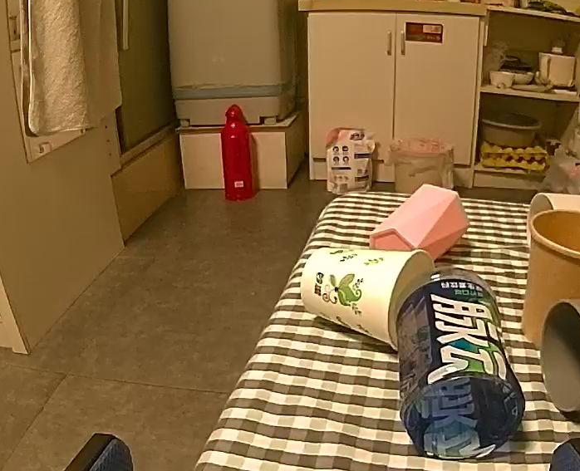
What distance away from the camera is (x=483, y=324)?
10.44 inches

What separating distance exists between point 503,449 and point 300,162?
81.94 inches

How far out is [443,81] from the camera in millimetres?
1952

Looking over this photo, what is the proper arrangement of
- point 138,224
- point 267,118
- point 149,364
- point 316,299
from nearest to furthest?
1. point 316,299
2. point 149,364
3. point 138,224
4. point 267,118

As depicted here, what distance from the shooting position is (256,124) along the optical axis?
208.3 cm

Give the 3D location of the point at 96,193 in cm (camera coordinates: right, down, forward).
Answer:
(-61.1, -14.1, 153.8)

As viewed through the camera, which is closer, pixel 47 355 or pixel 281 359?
pixel 281 359

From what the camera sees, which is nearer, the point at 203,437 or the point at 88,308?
the point at 203,437

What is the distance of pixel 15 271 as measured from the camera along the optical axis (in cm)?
115.7

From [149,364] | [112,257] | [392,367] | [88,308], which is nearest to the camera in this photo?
[392,367]

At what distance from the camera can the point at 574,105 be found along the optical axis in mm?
1962

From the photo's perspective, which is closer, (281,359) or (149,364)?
(281,359)

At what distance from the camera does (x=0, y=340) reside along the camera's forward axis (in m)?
1.192

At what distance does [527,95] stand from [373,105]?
0.665 metres

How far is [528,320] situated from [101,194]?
1463mm

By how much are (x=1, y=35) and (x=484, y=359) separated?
125.5 cm

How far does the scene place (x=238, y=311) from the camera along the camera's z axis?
1325 mm

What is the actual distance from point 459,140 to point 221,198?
3.333ft

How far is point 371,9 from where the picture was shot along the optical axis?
1899 millimetres

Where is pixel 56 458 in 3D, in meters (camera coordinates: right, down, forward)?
(-0.476, 0.425, 0.870)

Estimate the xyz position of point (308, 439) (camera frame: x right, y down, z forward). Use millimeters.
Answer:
(9, 116, 276)

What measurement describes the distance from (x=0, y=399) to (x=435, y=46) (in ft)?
6.261

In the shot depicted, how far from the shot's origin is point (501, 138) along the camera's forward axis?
206.2 cm
